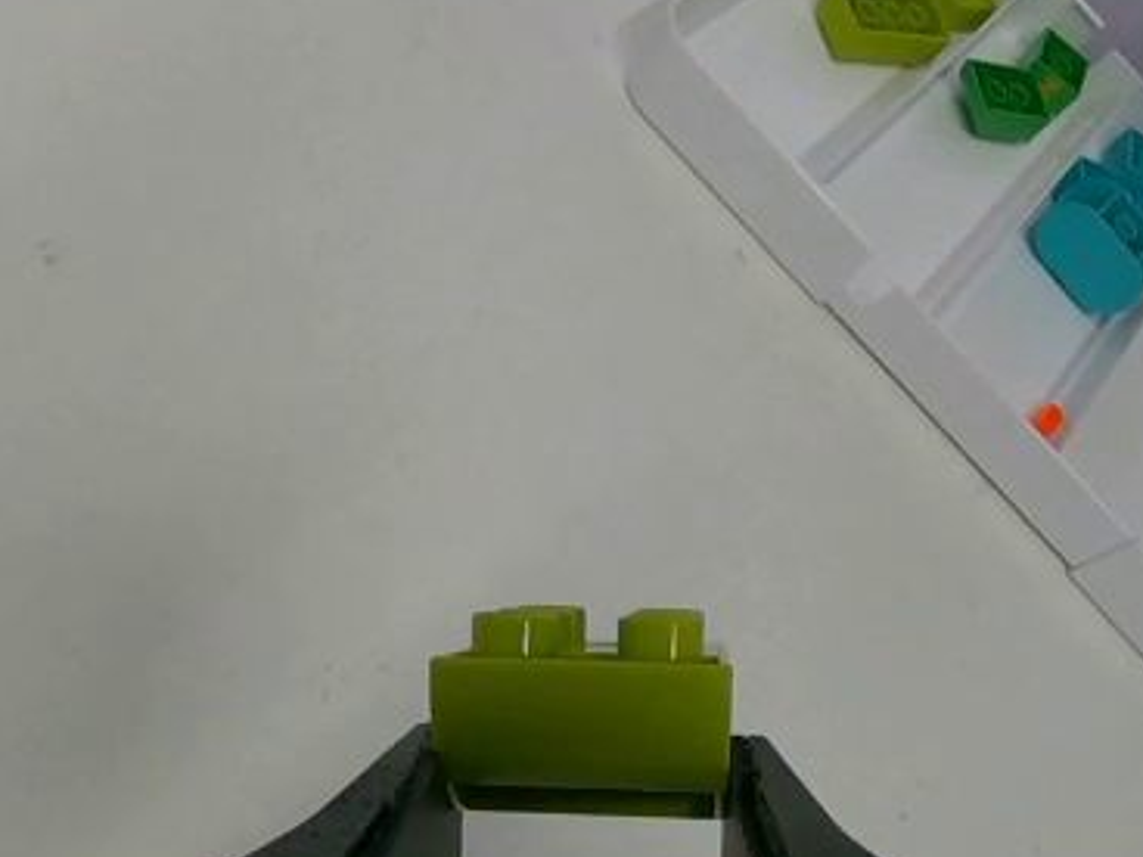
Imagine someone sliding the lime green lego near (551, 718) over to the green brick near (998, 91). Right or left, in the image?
Right.
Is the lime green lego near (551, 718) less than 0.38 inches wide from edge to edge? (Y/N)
N.
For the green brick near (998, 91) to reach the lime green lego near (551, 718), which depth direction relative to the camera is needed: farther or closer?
Closer.
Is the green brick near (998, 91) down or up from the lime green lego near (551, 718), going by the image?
Up.
